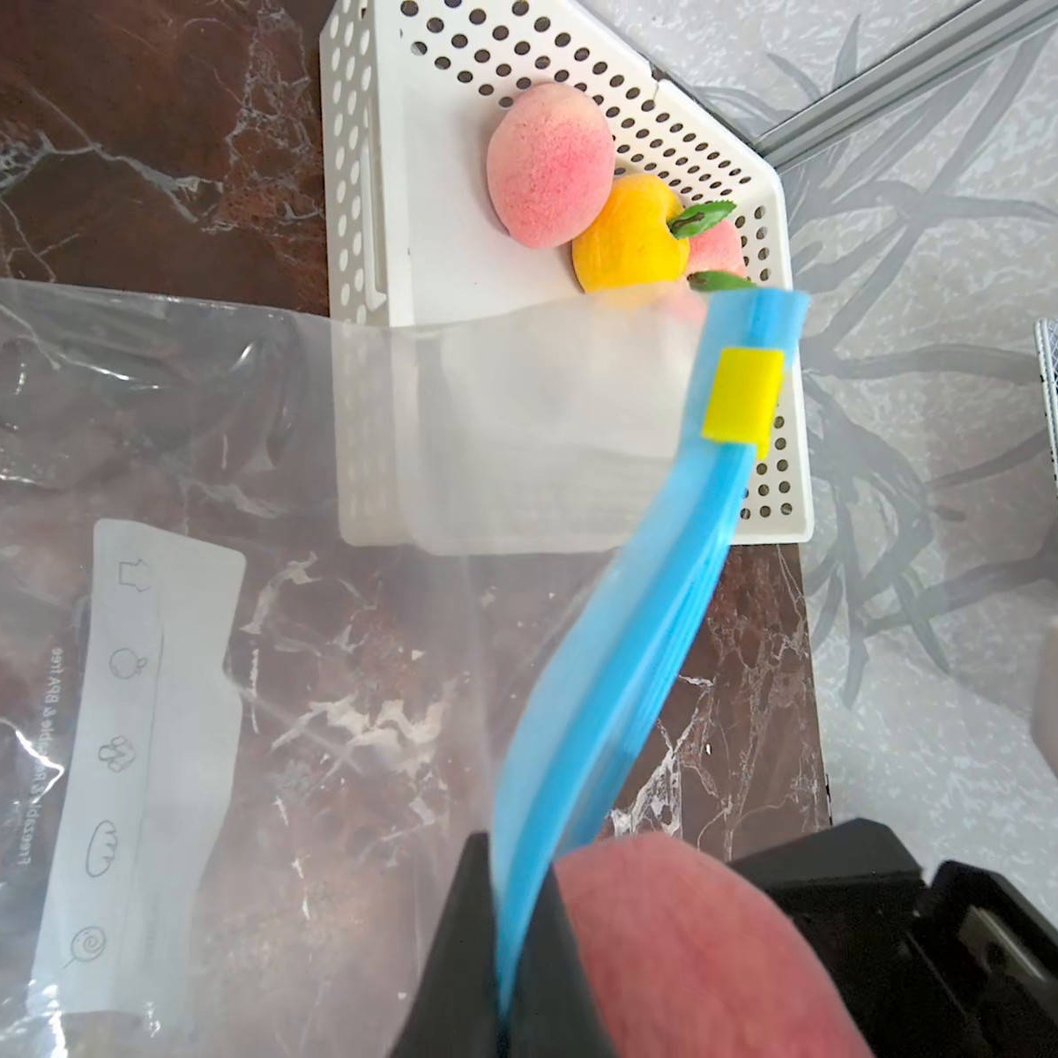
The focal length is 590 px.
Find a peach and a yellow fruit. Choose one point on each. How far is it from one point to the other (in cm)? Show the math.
Peach: at (553, 148), depth ≈ 31.3 cm
Yellow fruit: at (629, 251), depth ≈ 36.2 cm
Offset in the image plane ≈ 5.9 cm
Depth offset = 36.2 - 31.3 = 4.9 cm
Distance = √(offset in the image plane² + depth offset²) = √(5.9² + 4.9²) = 7.7 cm
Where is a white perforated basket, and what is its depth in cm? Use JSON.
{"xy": [430, 68], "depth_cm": 31.6}
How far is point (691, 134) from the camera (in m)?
0.385
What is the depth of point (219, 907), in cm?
22.8
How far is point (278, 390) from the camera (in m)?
0.263
